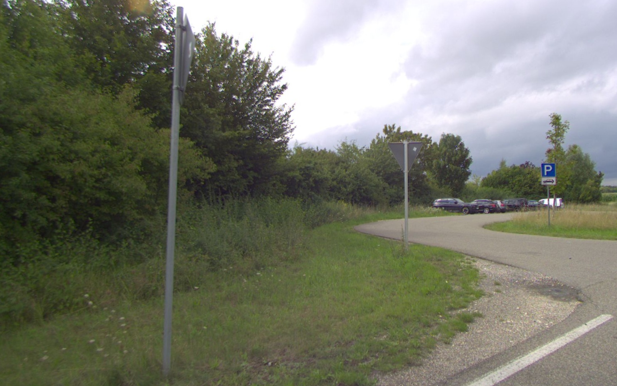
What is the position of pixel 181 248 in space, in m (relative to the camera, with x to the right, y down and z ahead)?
(-2.43, 1.02, 8.14)

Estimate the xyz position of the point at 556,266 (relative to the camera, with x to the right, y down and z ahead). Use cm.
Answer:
(489, 140, 799)

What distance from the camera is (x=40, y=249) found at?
7.04 m

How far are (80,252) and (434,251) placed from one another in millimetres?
7656

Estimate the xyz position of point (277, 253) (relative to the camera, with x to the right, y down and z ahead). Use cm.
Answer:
(-72, 140, 1005)

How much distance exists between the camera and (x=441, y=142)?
61.0m

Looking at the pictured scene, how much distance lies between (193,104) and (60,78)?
17.1ft

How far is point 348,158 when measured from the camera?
110ft

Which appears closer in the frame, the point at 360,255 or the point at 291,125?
the point at 360,255

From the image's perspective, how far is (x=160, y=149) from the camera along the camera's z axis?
28.5 feet

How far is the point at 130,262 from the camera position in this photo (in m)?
7.75

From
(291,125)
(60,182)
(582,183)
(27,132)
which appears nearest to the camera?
(27,132)

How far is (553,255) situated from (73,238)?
1012 cm

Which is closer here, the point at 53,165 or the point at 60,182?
the point at 53,165

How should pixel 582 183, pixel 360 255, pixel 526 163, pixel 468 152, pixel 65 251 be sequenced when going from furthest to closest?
pixel 526 163, pixel 582 183, pixel 468 152, pixel 360 255, pixel 65 251

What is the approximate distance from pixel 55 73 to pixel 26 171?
330cm

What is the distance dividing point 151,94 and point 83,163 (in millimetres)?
6899

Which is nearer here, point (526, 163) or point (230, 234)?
point (230, 234)

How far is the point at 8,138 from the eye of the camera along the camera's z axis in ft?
19.4

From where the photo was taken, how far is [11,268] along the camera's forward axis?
20.1 ft

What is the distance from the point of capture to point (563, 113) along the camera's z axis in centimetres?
2115

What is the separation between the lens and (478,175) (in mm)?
73865

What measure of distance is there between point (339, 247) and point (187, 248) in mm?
5114
